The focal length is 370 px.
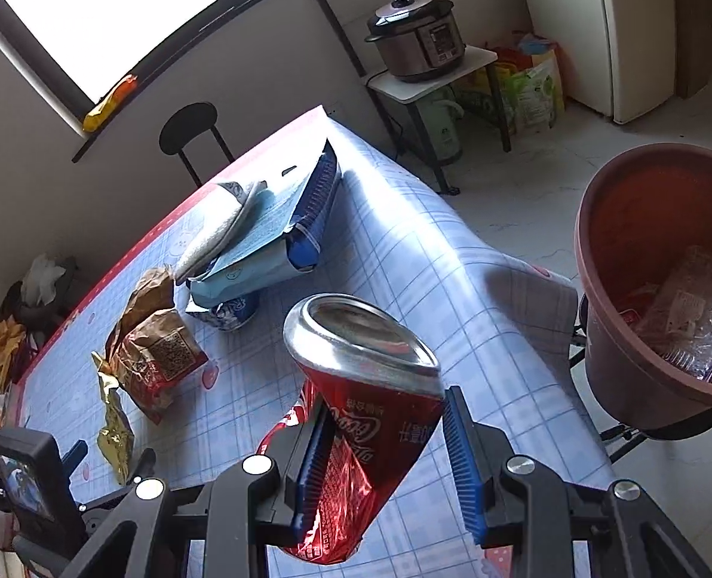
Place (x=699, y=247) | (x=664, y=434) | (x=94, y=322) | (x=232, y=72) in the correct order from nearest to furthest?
(x=699, y=247)
(x=664, y=434)
(x=94, y=322)
(x=232, y=72)

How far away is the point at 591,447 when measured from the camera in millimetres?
137

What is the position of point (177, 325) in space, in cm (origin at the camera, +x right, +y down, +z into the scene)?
(-17.7, 3.5, 33.2)

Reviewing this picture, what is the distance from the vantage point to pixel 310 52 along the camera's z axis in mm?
1154

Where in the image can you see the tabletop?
(419, 275)

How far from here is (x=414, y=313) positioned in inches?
8.90

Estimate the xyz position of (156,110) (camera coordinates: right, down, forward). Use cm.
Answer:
(-72.8, -64.1, 106.6)

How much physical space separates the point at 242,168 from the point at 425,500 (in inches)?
20.25

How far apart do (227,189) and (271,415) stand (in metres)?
0.204

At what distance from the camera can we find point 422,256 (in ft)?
0.767

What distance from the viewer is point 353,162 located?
14.28 inches

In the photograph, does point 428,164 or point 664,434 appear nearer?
point 664,434

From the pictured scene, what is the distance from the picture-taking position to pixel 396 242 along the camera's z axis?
10.10 inches

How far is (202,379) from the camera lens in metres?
0.329

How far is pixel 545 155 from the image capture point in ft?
3.969

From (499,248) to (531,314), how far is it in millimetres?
961

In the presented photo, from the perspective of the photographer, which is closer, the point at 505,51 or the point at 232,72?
the point at 232,72

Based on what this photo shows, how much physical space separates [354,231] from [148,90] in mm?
1210
